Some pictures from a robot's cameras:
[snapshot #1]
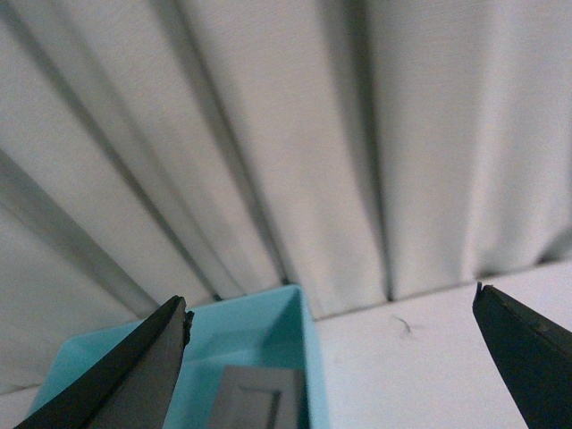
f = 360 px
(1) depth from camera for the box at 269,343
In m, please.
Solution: About 0.439 meters.
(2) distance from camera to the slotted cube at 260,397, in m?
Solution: About 0.323 meters.
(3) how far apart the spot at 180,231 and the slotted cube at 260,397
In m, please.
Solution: About 0.168 meters.
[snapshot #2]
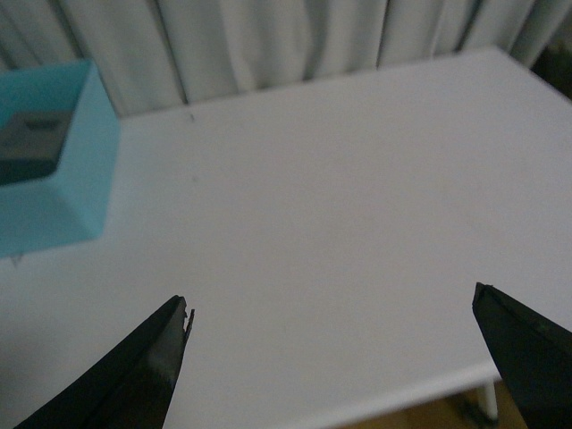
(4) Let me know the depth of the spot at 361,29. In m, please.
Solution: About 0.541 meters.
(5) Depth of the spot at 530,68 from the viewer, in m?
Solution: About 0.671 meters.
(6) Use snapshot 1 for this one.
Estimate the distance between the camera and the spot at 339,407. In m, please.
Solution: About 0.375 meters.
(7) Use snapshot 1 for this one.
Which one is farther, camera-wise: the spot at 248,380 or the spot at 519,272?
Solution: The spot at 519,272.
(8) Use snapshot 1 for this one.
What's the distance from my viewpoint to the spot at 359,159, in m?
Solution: About 0.297 meters.
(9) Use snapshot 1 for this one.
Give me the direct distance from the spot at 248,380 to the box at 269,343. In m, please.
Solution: About 0.106 meters.
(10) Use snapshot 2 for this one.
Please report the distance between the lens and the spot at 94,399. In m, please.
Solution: About 0.064 meters.
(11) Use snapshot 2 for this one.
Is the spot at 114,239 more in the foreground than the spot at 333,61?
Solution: Yes.
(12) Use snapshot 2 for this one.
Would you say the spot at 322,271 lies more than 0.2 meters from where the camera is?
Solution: Yes.
